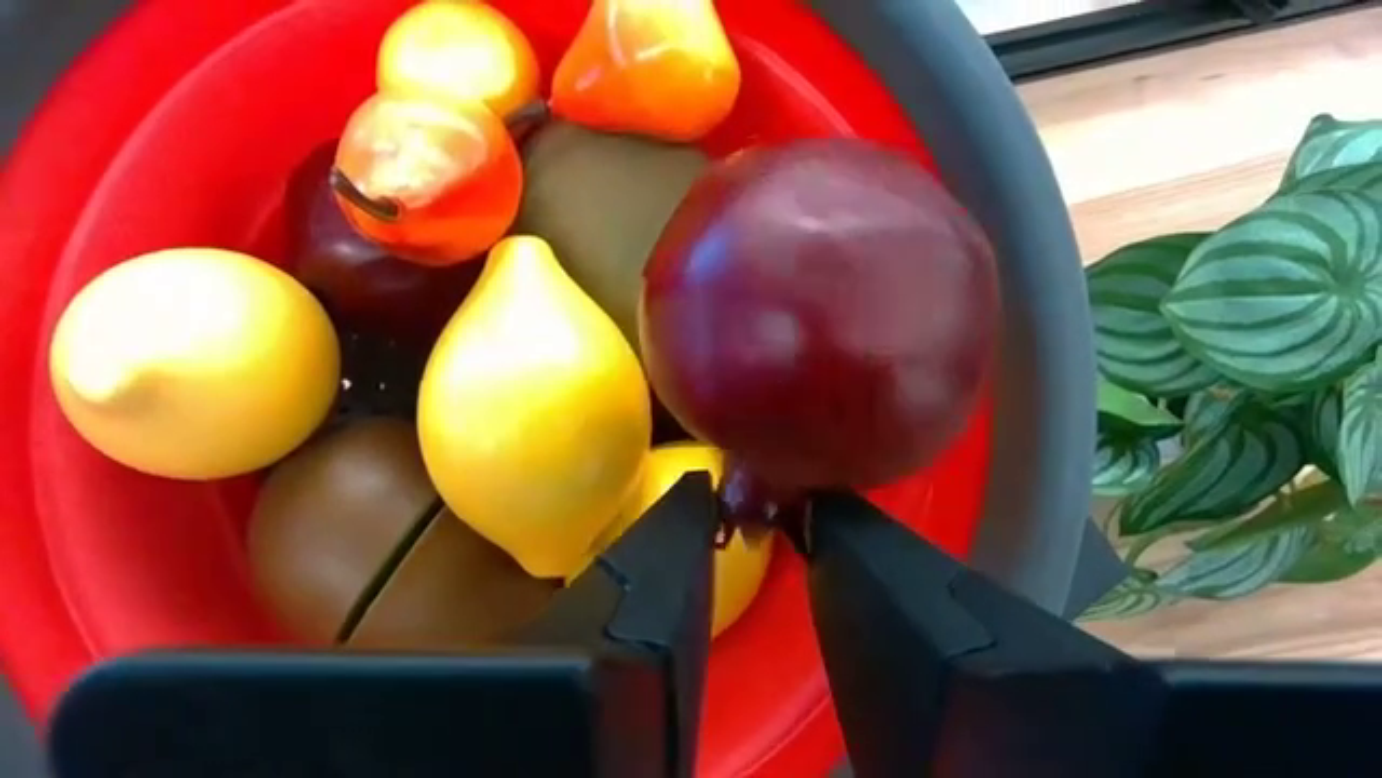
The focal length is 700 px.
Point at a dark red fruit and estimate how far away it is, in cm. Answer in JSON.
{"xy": [817, 314], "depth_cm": 7.5}
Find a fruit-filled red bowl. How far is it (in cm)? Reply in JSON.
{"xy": [130, 150], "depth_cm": 13.1}
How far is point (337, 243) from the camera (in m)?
0.14
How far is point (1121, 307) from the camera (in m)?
0.23
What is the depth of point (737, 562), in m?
0.15
